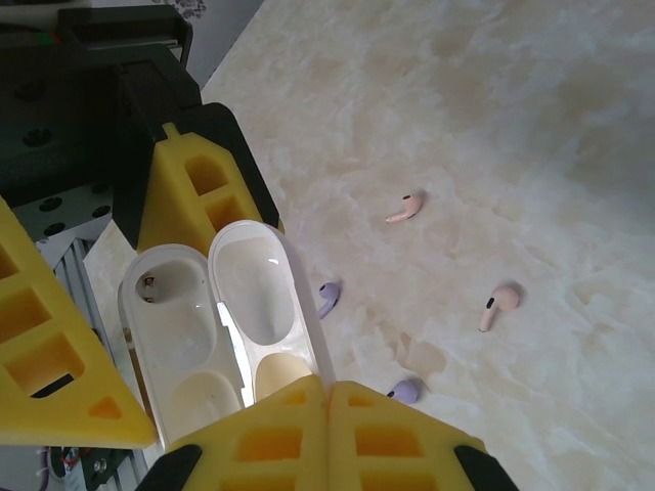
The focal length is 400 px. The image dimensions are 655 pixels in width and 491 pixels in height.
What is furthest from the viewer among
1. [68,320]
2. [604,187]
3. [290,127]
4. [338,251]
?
[290,127]

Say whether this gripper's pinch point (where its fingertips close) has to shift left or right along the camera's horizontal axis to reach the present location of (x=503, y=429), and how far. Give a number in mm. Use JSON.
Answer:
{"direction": "right", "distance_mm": 105}

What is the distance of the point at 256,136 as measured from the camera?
482 mm

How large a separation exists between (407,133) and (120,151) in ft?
0.920

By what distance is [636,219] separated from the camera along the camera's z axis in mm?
236

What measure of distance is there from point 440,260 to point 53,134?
0.823 ft

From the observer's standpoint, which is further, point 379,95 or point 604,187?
point 379,95

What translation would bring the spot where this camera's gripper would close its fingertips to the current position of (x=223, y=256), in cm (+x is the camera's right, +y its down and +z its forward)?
(-2.5, -3.4, 0.2)

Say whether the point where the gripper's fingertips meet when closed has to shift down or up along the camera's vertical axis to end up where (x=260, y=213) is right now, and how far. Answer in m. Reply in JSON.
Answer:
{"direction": "up", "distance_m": 0.046}

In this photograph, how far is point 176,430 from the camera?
8.9cm

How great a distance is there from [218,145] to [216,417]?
0.229 feet

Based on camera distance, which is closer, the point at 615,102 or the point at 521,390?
the point at 521,390

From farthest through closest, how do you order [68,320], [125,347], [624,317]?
[125,347], [624,317], [68,320]

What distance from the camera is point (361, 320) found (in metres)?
0.319

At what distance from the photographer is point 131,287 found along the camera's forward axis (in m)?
0.088

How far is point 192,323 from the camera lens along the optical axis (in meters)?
0.097

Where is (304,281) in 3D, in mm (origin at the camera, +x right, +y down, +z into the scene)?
(-5, 7, 91)

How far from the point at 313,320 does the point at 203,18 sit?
67.2cm

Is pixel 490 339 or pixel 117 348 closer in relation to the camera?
pixel 490 339

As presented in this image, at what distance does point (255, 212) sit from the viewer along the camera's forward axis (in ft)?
0.367

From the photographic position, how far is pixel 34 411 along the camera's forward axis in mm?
75

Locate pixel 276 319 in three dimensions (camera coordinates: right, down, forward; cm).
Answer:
(-1.2, 1.6, 9.4)

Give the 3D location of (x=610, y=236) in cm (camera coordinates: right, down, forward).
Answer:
(17.1, -0.8, 24.1)

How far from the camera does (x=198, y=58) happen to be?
2.112ft

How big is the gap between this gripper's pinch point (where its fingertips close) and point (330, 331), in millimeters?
241

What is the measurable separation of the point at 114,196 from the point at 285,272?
7.9 centimetres

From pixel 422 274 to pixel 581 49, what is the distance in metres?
0.200
